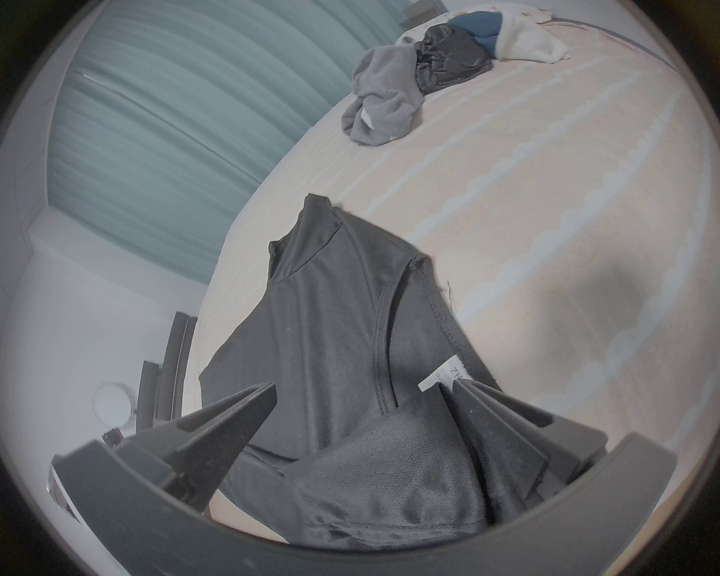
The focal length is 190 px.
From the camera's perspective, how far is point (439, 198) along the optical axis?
0.162 meters

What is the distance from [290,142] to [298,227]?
1.292m

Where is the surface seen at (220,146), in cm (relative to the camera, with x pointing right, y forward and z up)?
(-99.7, 100.8, 101.7)

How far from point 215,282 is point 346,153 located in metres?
0.833

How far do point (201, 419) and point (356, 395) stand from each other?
11.2 centimetres

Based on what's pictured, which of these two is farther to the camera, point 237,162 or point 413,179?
point 237,162

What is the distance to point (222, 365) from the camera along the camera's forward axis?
1.110 feet

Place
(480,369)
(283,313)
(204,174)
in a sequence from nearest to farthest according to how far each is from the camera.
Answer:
(480,369) < (283,313) < (204,174)

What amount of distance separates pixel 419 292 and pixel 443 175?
125 millimetres

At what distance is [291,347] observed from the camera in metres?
0.210

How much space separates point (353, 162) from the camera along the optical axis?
0.998 feet

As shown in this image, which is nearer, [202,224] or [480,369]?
[480,369]

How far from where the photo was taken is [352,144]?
13.60 inches

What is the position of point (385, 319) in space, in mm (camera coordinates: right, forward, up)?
(20, 147, -24)

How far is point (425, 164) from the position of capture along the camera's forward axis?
192 mm

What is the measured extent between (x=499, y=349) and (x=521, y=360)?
1.5cm

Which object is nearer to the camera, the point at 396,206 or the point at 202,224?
the point at 396,206

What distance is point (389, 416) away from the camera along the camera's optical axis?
0.361 feet

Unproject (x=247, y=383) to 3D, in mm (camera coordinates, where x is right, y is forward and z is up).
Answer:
(-168, 250, -143)

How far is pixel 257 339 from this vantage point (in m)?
0.271

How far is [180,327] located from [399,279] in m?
2.683

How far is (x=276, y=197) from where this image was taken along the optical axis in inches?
22.89

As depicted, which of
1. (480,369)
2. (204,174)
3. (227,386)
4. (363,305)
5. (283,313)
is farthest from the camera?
(204,174)
